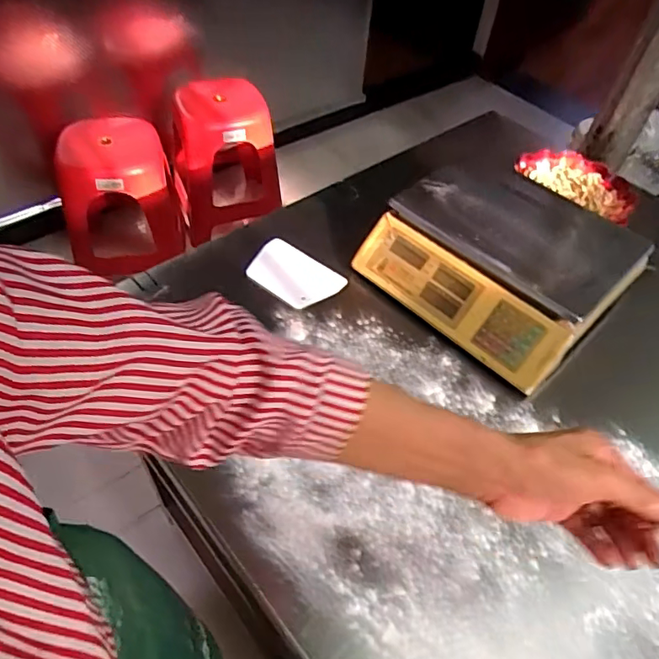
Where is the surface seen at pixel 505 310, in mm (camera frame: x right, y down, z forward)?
(249, -28, 772)

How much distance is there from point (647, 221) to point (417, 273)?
72.9 centimetres

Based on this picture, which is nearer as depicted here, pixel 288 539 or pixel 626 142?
pixel 288 539

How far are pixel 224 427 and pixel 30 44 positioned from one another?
2.08 meters

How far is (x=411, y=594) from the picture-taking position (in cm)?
58.5

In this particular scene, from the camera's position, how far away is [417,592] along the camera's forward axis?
1.923 ft

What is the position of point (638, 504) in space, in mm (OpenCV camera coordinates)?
(197, 112, 350)

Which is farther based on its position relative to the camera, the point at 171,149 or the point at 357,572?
the point at 171,149

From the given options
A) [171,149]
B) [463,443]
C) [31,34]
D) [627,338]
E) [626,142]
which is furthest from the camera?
[171,149]

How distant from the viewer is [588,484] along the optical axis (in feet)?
1.14

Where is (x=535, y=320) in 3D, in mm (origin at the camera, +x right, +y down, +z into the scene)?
(284, -13, 751)

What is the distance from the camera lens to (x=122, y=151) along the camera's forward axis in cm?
174.7

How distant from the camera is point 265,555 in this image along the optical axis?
60.0 cm

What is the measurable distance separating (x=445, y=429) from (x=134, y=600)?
1.091ft

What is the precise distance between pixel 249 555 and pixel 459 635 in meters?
0.23

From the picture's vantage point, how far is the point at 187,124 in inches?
76.83

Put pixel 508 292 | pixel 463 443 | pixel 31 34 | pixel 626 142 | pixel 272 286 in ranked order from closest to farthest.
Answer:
pixel 463 443 < pixel 508 292 < pixel 272 286 < pixel 626 142 < pixel 31 34

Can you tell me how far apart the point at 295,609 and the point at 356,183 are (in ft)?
2.62

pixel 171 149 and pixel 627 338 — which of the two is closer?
pixel 627 338

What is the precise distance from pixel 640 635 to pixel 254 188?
2.23m

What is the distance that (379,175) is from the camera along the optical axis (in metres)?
1.10

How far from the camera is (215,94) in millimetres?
2045

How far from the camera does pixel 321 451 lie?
0.38 metres
